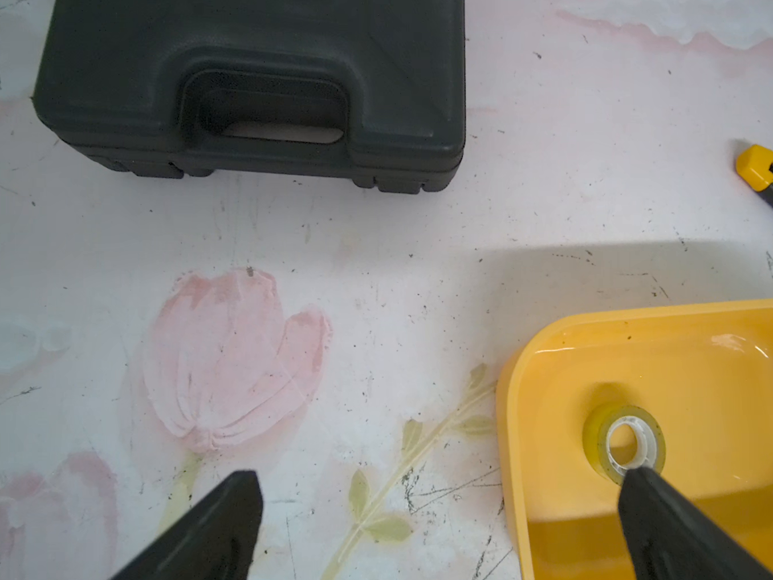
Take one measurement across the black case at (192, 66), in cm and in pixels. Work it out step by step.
Physical size ≈ 22.7 cm
Edge pixels: (40, 66), (463, 66)
Apparent size = 463 − 40 = 423 px
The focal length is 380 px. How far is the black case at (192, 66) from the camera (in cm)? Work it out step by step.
Distance = focal length × physical size ÷ apparent size = 380 × 22.7 ÷ 423 = 20.4 cm
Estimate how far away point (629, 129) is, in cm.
31.9
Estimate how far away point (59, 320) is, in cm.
23.5
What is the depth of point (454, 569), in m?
0.239
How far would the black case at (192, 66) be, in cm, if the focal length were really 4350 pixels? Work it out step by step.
Distance = focal length × physical size ÷ apparent size = 4350 × 22.7 ÷ 423 = 233.4 cm
